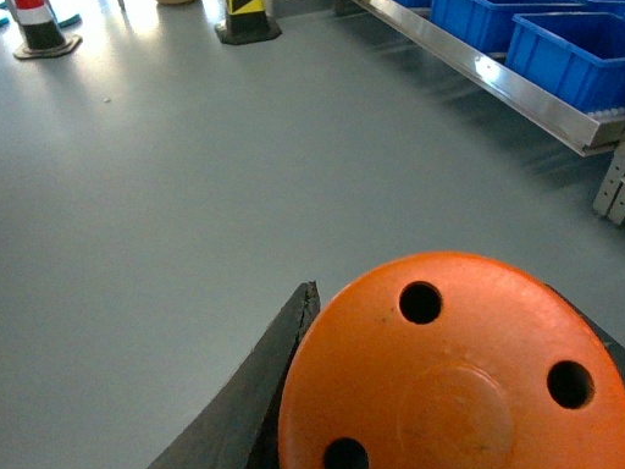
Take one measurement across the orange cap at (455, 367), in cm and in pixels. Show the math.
Actual size ≈ 4.4 cm
Endpoints: (291, 367), (615, 367)
Size in the image = 615 − 291 = 324 px
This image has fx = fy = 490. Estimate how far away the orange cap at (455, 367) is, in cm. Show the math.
Depth = focal length × actual size ÷ size in the image = 490 × 4.4 ÷ 324 = 6.7 cm
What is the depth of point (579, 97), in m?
1.382
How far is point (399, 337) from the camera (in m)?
0.067
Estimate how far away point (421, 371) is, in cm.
6.5
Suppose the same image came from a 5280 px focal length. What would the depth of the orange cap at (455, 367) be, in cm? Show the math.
Depth = focal length × actual size ÷ size in the image = 5280 × 4.4 ÷ 324 = 71.7 cm
